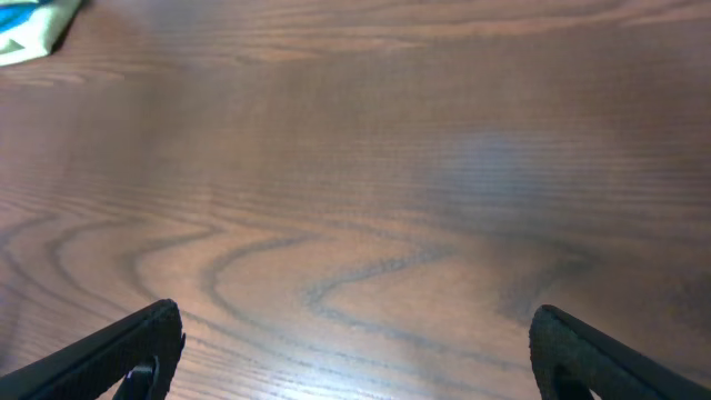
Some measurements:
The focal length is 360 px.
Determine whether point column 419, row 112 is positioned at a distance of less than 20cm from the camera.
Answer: no
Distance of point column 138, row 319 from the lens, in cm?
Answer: The camera is 8.2cm from point column 138, row 319.
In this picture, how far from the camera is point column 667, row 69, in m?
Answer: The camera is 0.243m from point column 667, row 69.
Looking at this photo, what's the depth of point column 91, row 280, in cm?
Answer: 34.4cm.
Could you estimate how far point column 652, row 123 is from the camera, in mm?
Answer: Somewhere near 234mm.
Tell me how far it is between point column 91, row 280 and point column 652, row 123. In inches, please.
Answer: roughly 18.9in
